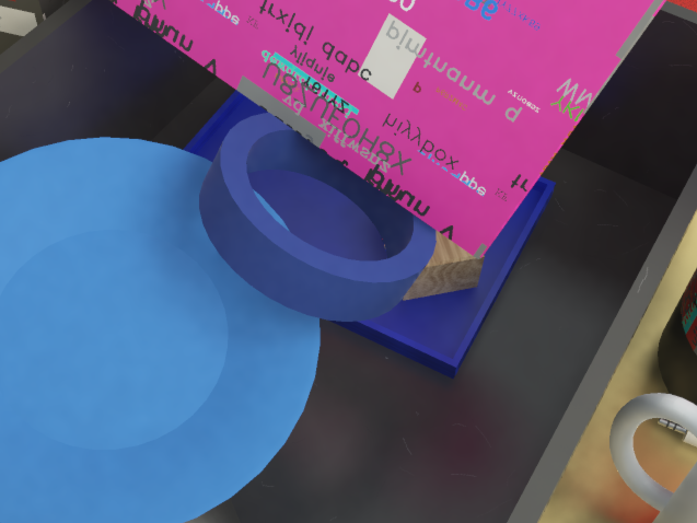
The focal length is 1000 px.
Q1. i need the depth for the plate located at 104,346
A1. 16.0 in.

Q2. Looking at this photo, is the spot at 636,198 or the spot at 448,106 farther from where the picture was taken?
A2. The spot at 636,198.

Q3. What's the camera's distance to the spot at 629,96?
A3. 21.2 in.

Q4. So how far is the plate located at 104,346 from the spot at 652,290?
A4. 8.6 in.

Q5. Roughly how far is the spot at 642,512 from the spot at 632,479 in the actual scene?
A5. 1.3 in.

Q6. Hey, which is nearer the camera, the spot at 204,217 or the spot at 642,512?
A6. The spot at 204,217.

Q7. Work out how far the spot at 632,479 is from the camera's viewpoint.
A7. 17.2 in.

